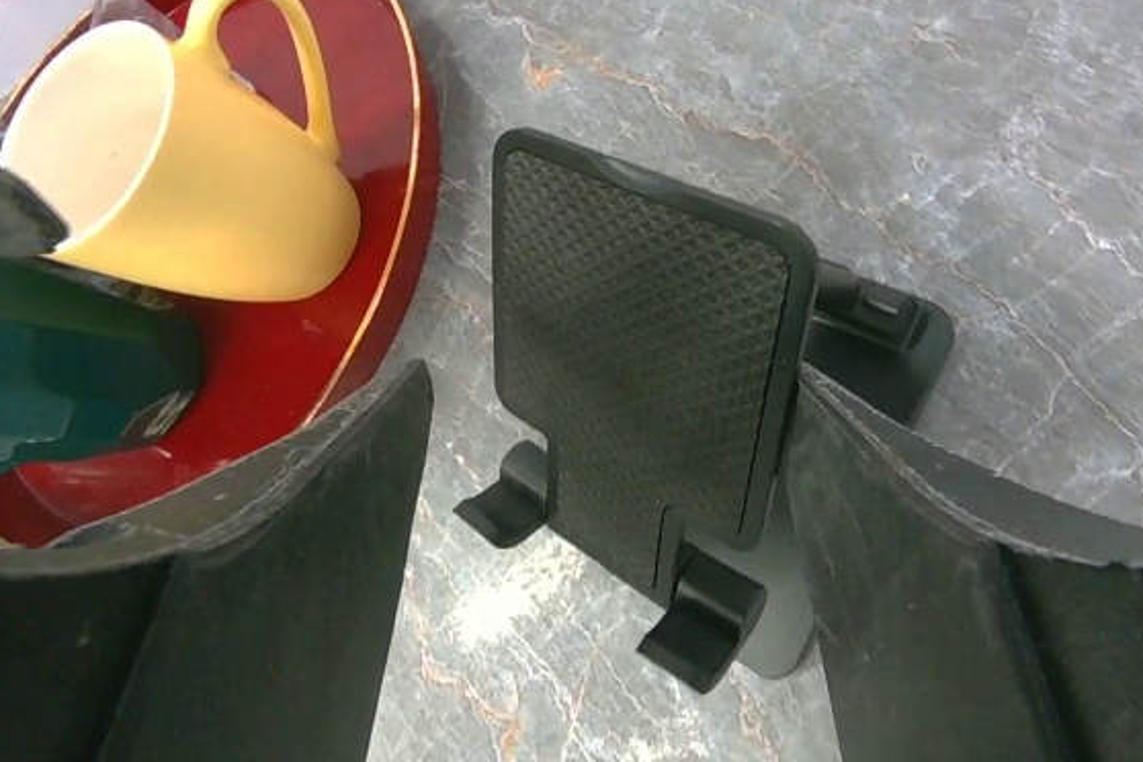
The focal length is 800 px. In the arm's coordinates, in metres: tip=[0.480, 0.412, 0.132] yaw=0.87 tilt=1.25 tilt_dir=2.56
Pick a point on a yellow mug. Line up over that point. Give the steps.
Yellow mug: pixel (187, 187)
Where the gripper would land: (609, 387)
Offset right in the picture ~ -0.148 m
Offset up in the picture ~ 0.081 m
Picture right, in the arm's axes = (cos(yaw), sin(yaw)) = (cos(0.87), sin(0.87)) = (0.645, 0.764)
Picture up, in the arm's axes = (-sin(yaw), cos(yaw)) = (-0.764, 0.645)
Move = offset right * picture right + offset up * picture up = -0.148 * (0.645, 0.764) + 0.081 * (-0.764, 0.645) = (-0.157, -0.061) m
Goal = tip + move = (0.480, 0.412) + (-0.157, -0.061) = (0.323, 0.351) m
Length of the move = sqrt((-0.157)**2 + (-0.061)**2) = 0.168 m
Lined up before moving (within 0.02 m)? 0.168 >= 0.02, so no
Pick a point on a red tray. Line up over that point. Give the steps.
Red tray: pixel (281, 361)
Where the gripper would land: (609, 387)
Offset right in the picture ~ -0.187 m
Offset up in the picture ~ 0.051 m
Picture right, in the arm's axes = (cos(yaw), sin(yaw)) = (cos(0.87), sin(0.87)) = (0.645, 0.764)
Picture up, in the arm's axes = (-sin(yaw), cos(yaw)) = (-0.764, 0.645)
Move = offset right * picture right + offset up * picture up = -0.187 * (0.645, 0.764) + 0.051 * (-0.764, 0.645) = (-0.160, -0.110) m
Goal = tip + move = (0.480, 0.412) + (-0.160, -0.110) = (0.320, 0.302) m
Length of the move = sqrt((-0.160)**2 + (-0.110)**2) = 0.194 m
Lined up before moving (within 0.02 m)? 0.194 >= 0.02, so no
